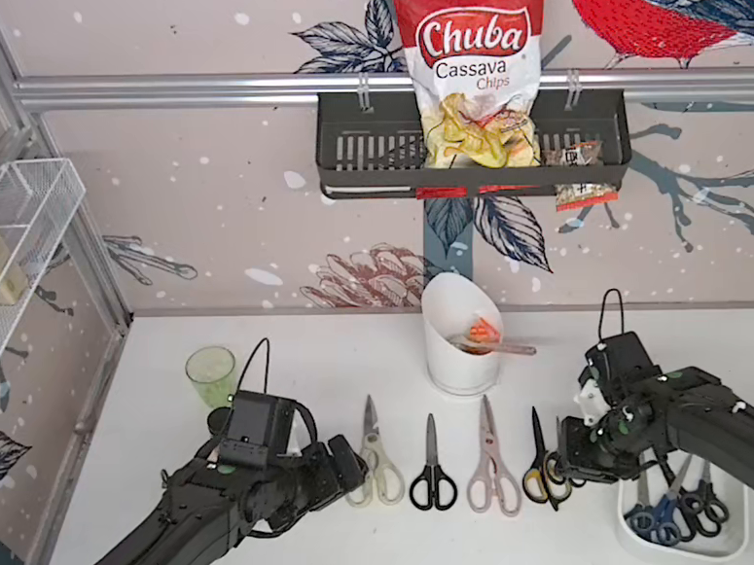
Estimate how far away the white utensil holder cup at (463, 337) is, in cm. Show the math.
True size ≈ 19.2 cm
Endpoints: (463, 275), (463, 399)
Size in the image = 399 − 275 = 124 px
Focal length ≈ 710 px
Distance = focal length × true size / size in the image = 710 × 19.2 / 124 = 109.9 cm
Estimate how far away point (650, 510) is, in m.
0.972
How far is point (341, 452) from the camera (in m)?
0.814
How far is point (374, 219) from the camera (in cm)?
115.8
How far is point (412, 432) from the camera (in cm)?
106.8
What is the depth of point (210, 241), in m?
1.175
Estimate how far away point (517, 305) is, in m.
1.267
